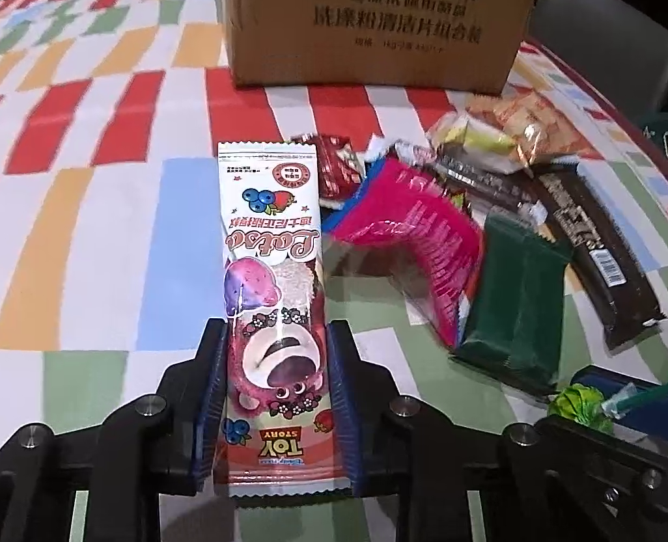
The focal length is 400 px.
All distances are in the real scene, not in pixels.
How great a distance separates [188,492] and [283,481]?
0.150ft

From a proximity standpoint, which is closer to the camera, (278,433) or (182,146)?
(278,433)

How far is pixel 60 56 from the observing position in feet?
0.869

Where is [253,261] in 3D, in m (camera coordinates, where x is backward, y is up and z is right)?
(-0.128, 0.003, -0.026)

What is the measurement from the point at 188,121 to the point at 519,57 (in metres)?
0.404

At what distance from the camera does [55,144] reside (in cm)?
19.3

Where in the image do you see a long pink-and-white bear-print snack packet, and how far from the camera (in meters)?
(269, 211), 0.138 meters

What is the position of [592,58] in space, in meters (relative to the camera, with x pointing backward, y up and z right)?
(-0.623, 0.416, 0.564)

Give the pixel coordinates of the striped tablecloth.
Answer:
[20, 192]

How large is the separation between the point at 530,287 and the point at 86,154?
0.807 feet

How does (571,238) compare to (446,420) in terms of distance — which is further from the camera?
(571,238)

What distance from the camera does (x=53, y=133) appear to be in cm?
19.9

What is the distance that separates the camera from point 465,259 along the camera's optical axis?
15.2 cm

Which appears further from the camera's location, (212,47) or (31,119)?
(212,47)

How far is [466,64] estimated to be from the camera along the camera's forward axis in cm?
27.5

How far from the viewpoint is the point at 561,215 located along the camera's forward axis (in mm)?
203

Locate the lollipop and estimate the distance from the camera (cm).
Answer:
(573, 403), 12.5 cm

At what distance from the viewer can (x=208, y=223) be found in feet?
0.576

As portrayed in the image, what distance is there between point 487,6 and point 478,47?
0.036 meters

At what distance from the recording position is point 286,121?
0.762ft
